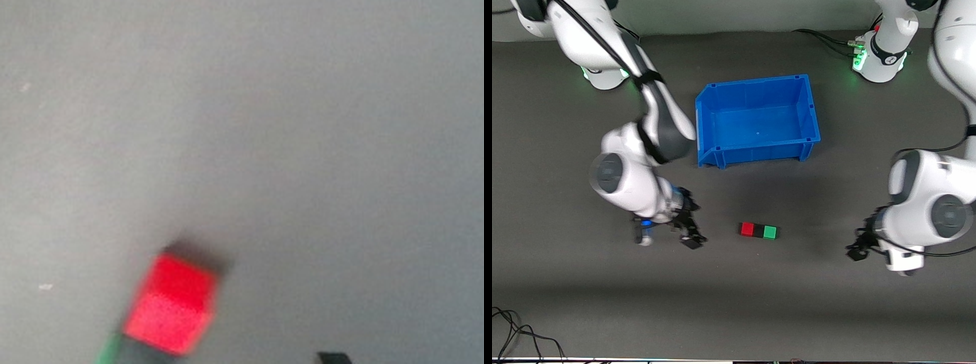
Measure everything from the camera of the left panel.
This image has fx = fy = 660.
Find the real distance, not the image one, between the red cube near x=175, y=300 and the point at x=320, y=273. Give it in mm. Answer in JSON.
=> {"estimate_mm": 87}
What depth does the camera see the red cube near x=175, y=300 at (mm)? Answer in JSON.
=> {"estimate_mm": 358}
What's the distance to the point at x=123, y=315 from the camera position (mm)? Answer in JSON.
=> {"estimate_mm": 404}
How much distance lies between the point at x=123, y=315 and the point at x=423, y=332, point to point (mm)? Answer in JSON.
=> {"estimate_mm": 178}
is the point at x=19, y=200 further away than 600 mm from cam
Answer in JSON.
=> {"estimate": false}
How far apart are the point at x=459, y=187 and the point at x=300, y=141 in real space, point to point (mm)? Answer in JSON.
=> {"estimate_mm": 87}
What's the camera's distance to the point at x=300, y=141 (mm)? Answer in JSON.
=> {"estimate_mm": 352}
